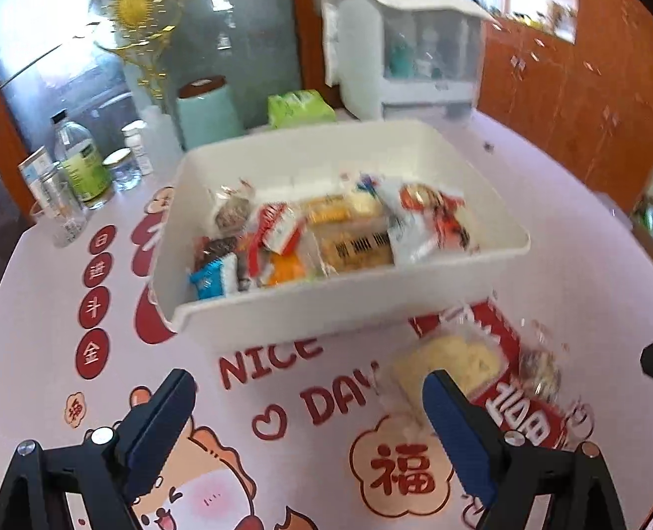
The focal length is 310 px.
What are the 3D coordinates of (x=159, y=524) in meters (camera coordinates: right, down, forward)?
(-0.129, 0.203, 0.147)

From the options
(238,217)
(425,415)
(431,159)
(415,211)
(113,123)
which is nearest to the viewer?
(425,415)

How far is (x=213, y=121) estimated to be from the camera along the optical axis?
436mm

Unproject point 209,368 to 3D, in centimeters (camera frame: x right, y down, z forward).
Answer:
(-10.2, 9.0, 24.3)

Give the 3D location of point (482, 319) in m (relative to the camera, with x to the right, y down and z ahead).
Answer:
(0.153, 0.050, 0.267)

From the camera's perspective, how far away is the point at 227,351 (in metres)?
0.253

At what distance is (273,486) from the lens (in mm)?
179

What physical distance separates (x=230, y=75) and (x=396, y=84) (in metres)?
0.317

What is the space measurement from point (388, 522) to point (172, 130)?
22.77 inches

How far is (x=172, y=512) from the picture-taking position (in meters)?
0.156

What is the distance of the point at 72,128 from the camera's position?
1.093 feet

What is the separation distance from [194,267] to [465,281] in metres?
0.253

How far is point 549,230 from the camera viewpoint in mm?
352

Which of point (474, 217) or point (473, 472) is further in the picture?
point (474, 217)

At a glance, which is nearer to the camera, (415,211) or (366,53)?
(415,211)

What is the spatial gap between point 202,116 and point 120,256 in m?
0.253

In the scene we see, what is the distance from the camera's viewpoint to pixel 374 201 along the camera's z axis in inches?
12.90

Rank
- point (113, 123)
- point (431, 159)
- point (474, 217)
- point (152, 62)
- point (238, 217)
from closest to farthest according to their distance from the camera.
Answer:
1. point (474, 217)
2. point (238, 217)
3. point (431, 159)
4. point (152, 62)
5. point (113, 123)

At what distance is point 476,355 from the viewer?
0.214m

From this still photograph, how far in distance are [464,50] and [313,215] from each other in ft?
1.503

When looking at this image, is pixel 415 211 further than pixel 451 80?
No

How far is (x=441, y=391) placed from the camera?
0.301 feet

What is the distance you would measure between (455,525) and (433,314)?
19.0cm
